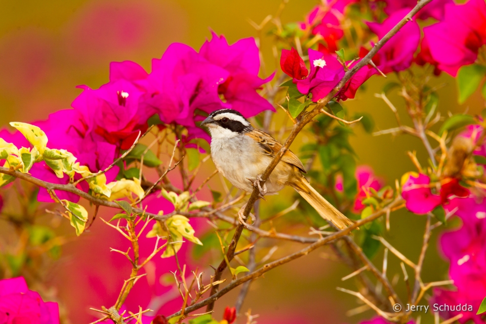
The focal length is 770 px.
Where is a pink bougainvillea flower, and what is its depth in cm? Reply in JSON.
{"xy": [183, 85], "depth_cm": 56.3}
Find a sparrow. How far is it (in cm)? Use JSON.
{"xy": [255, 157], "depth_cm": 63.7}
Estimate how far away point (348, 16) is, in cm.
79.9
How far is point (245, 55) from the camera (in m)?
0.585
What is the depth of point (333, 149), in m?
0.728
